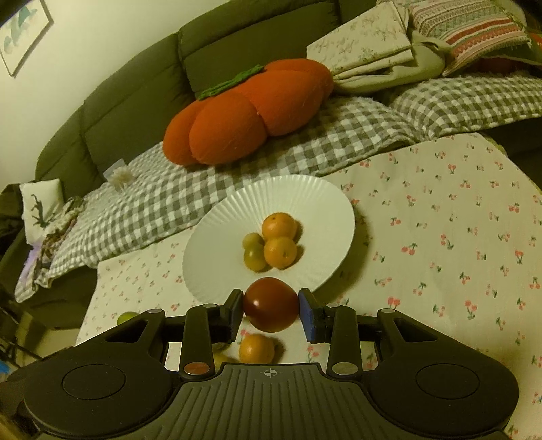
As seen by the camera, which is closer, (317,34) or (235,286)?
(235,286)

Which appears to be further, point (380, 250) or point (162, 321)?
point (380, 250)

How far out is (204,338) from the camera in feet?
0.237

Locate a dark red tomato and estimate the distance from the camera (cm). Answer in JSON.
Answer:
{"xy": [271, 304], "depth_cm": 12.4}

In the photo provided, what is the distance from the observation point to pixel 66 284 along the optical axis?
0.578 meters

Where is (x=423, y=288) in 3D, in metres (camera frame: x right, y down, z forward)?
(0.138, 0.049, 0.197)

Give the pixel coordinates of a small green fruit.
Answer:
[126,318]

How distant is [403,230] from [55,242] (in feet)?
3.384

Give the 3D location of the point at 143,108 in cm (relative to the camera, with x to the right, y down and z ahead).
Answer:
(-48.2, -47.0, 77.5)

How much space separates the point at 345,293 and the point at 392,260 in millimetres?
59

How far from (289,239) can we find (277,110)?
0.201m

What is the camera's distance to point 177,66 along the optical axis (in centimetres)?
72.6

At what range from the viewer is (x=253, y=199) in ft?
1.144

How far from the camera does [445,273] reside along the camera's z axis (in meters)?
0.195

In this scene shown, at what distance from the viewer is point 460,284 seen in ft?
0.591

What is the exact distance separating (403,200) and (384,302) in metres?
0.140

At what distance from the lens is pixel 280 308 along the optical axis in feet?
0.406

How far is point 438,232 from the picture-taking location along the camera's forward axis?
0.745ft

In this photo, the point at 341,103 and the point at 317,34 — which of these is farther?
the point at 317,34
